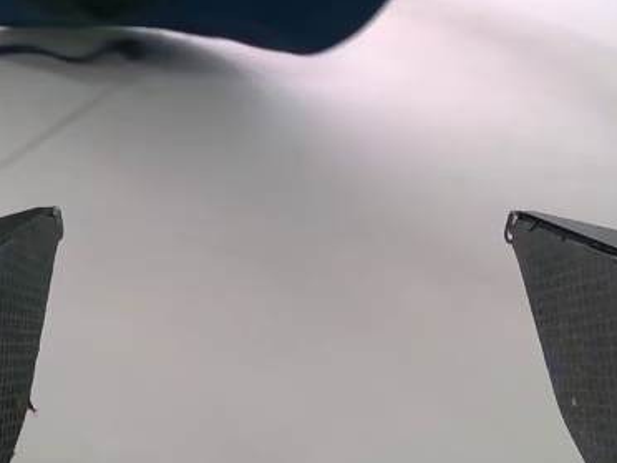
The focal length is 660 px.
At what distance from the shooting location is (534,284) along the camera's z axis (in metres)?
0.10

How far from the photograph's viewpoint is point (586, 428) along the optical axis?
89 millimetres

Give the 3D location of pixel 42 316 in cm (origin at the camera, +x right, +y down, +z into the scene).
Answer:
(-3.8, 1.2, 9.0)

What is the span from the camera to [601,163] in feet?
1.46

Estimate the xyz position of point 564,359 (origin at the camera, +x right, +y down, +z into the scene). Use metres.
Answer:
(0.034, 0.017, 0.094)

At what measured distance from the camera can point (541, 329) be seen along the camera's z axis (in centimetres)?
10.0

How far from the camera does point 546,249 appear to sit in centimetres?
9.7

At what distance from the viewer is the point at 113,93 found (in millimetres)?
424

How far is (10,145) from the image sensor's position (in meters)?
0.38

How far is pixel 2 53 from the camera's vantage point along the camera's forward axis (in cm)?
43.8

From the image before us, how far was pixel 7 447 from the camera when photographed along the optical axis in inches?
3.02
